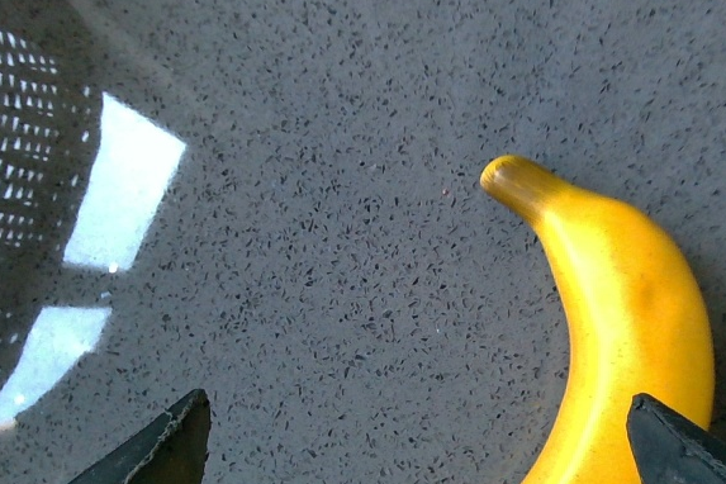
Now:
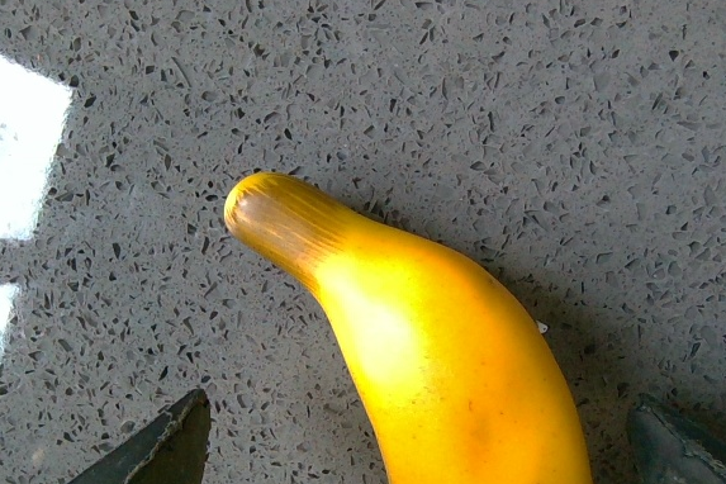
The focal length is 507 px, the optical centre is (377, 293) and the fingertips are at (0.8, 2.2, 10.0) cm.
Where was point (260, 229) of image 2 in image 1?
[510, 184]
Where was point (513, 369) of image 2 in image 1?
[667, 259]
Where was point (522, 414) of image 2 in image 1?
[672, 285]
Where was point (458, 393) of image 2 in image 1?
[634, 269]
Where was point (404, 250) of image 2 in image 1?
[597, 198]
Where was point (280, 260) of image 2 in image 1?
[520, 203]
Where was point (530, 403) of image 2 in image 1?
[676, 279]
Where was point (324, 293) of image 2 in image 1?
[548, 220]
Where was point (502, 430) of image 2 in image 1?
[660, 290]
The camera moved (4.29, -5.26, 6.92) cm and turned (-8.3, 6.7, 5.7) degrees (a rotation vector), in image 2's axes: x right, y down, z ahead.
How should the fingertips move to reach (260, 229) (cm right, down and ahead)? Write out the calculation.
Same point in image 1: (510, 184)
Lens distortion: small
Corrected for the turn = (510, 184) rotated by (8.3, -6.7, -5.7) degrees = (437, 97)
Shift in x = 437 - 260 = 177 px
Pixels from centre = 437 - 377 = 60 px
Depth = (focal length * move right - pixels from centre * move ahead) / shift = (507 * 4.29 - 60 * 6.92) / 177 = (2175.03 - 415.2) / 177 = 1759.83 / 177 = 9.9 cm
Right of the camera = (x - centre x) * depth / focal length = (260 - 377) * 9.9 / 507 = -2.3 cm
Down from the camera = (y - centre y) * depth / focal length = (229 - 293) * 9.9 / 507 = -1.2 cm
Offset = (right, down, depth) - fingertips = (-2.3, -1.2, 9.9) - (0.8, 2.2, 10.0) = (-3.1, -3.4, -0.1) cm
Between the fingers? no
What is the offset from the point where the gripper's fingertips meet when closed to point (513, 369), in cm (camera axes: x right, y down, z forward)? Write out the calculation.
Same point in image 1: (667, 259)
Lens distortion: small
Corrected for the turn = (667, 259) rotated by (8.3, -6.7, -5.7) degrees = (591, 163)
Shift in y = 163 - 369 = -206 px
Pixels from centre = 163 - 293 = -130 px
Depth = (focal length * move down - pixels from centre * move ahead) / shift = (507 * (-5.26) - (-130) * 6.92) / (-206) = (-2666.82 - (-899.6)) / (-206) = -1767.22 / (-206) = 8.6 cm
Right of the camera = (x - centre x) * depth / focal length = (513 - 377) * 8.6 / 507 = 2.3 cm
Down from the camera = (y - centre y) * depth / focal length = (369 - 293) * 8.6 / 507 = 1.3 cm
Offset = (right, down, depth) - fingertips = (2.3, 1.3, 8.6) - (0.8, 2.2, 10.0) = (1.5, -0.9, -1.4) cm
Between the fingers? maybe
